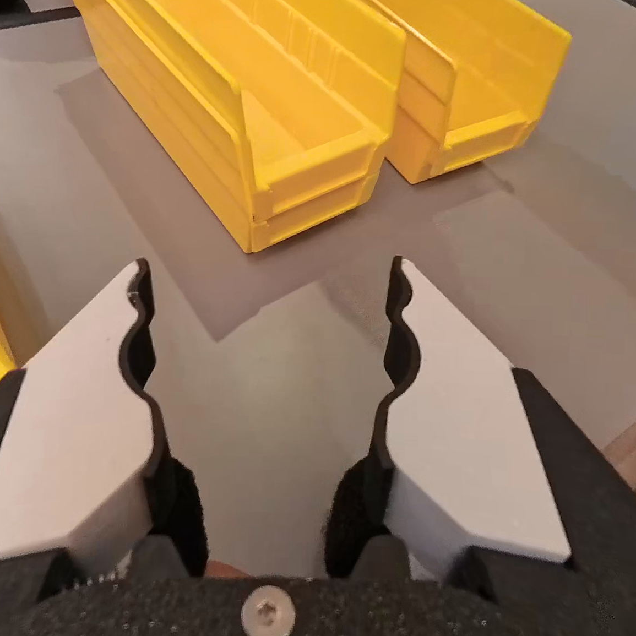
### Range to the matte grey tabletop seen at (605, 265)? I need it in centimetres.
Approximately 34.7 centimeters.

### Range to pixel (277, 286)? I need it in centimetres.
Approximately 29.2 centimeters.

### Range to pixel (233, 169)? I need it in centimetres.
Approximately 23.2 centimeters.

